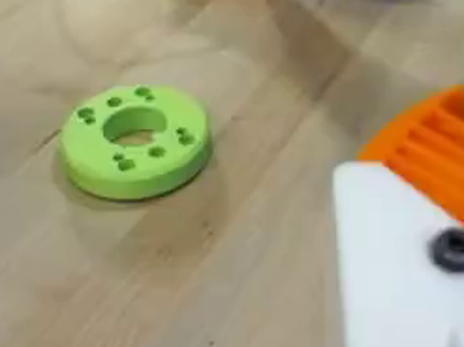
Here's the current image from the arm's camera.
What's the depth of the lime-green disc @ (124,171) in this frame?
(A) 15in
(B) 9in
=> A
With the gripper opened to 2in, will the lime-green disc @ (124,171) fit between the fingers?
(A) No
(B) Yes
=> A
